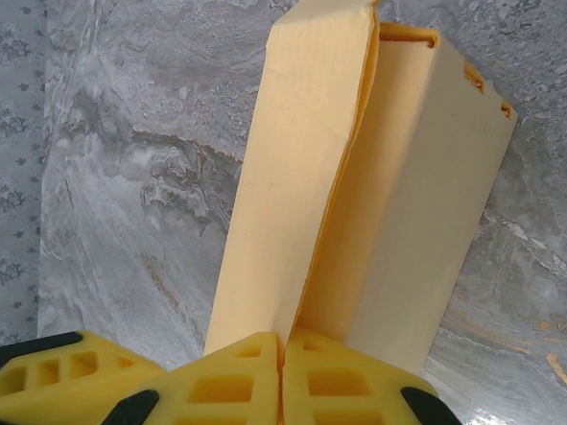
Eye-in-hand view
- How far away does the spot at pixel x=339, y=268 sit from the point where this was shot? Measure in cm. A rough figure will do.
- 9 cm
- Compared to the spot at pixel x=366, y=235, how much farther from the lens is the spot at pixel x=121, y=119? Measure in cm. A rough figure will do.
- 29 cm
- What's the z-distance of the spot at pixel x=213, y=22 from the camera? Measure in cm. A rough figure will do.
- 28 cm
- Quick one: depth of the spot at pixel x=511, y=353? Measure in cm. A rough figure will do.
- 15 cm
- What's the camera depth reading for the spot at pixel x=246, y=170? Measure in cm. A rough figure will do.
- 10 cm
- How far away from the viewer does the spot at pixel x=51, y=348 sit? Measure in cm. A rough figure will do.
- 15 cm
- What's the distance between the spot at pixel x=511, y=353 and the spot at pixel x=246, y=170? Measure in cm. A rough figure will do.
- 13 cm
